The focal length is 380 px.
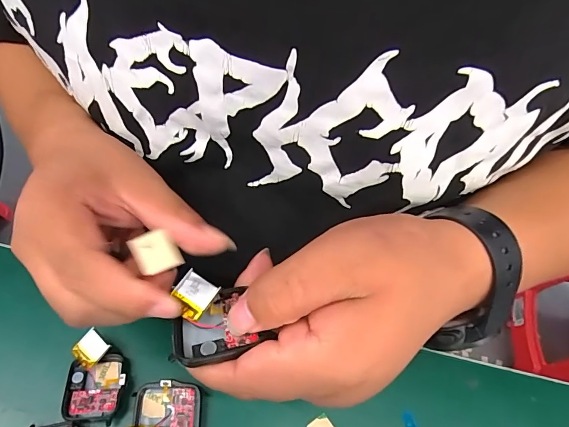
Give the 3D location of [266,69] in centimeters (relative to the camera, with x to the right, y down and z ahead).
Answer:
(-0.9, -7.0, 19.5)

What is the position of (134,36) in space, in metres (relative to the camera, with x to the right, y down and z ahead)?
(-0.079, -0.092, 0.203)

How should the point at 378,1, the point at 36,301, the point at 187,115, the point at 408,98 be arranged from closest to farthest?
1. the point at 378,1
2. the point at 408,98
3. the point at 187,115
4. the point at 36,301

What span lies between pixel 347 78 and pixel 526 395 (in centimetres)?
25.8

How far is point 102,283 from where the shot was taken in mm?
151

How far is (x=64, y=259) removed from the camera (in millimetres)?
149

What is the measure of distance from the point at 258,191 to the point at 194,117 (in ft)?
0.218

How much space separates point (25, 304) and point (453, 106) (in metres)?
0.308

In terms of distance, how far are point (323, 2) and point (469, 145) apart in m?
0.104

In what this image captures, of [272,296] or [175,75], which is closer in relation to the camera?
[272,296]

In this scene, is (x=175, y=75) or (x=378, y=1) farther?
(x=175, y=75)

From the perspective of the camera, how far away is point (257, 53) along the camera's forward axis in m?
0.190

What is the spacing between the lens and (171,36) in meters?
0.197

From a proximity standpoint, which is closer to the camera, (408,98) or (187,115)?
(408,98)

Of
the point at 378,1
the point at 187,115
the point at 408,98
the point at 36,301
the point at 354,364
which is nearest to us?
the point at 354,364

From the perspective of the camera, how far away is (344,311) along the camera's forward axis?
0.150 meters

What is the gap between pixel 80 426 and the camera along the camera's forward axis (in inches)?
8.78

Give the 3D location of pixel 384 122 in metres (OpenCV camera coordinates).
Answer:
(0.050, -0.045, 0.203)

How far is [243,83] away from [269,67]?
0.017m

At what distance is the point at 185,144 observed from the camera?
248mm

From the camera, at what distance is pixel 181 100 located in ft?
0.725

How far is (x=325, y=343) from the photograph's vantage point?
14.6 centimetres
